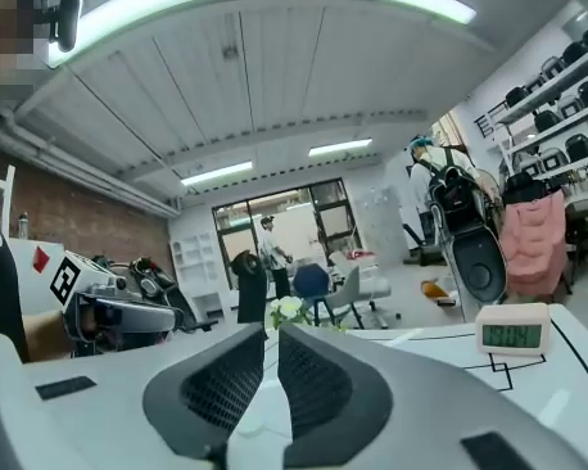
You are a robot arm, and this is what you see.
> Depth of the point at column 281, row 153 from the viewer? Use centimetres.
Approximately 357.7 cm
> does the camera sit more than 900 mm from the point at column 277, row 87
Yep
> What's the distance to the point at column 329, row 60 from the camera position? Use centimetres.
Approximately 172.6 cm
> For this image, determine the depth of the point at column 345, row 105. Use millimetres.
Approximately 2629 mm
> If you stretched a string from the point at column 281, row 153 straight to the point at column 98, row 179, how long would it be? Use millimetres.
Approximately 3078 mm
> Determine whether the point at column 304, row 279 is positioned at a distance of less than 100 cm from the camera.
Nope
